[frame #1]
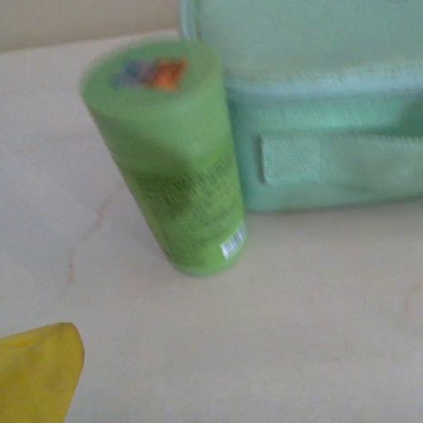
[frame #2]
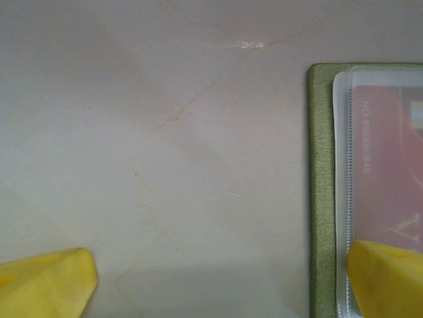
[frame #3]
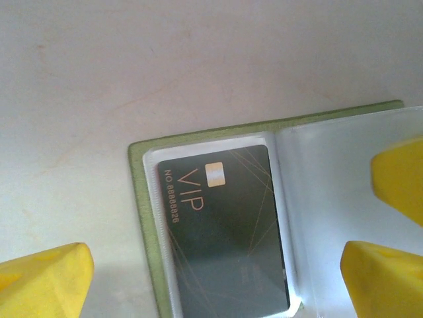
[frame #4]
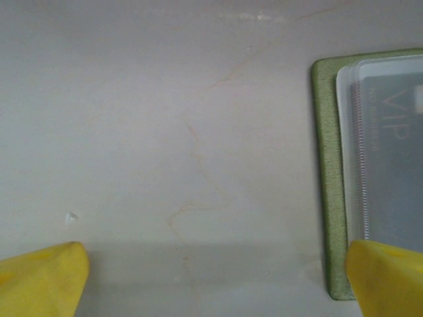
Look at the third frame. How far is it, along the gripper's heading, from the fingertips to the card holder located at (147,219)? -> The forward offset of the card holder located at (147,219) from the gripper's fingertips along the gripper's pointing direction is 3.6 centimetres.
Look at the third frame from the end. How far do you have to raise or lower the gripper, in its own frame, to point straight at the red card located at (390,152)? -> In the tool frame, the up-or-down offset from the tool line to the red card located at (390,152) is 2.9 centimetres up.
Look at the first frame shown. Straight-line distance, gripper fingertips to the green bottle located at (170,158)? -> The separation between the fingertips and the green bottle located at (170,158) measures 6.6 centimetres.
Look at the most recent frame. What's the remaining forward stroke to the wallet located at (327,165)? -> The forward offset of the wallet located at (327,165) from the gripper's fingertips along the gripper's pointing direction is 2.9 centimetres.
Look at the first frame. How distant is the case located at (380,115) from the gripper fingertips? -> The distance from the fingertips to the case located at (380,115) is 10.9 centimetres.
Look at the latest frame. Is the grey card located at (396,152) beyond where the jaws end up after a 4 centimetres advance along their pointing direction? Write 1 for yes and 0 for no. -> 0
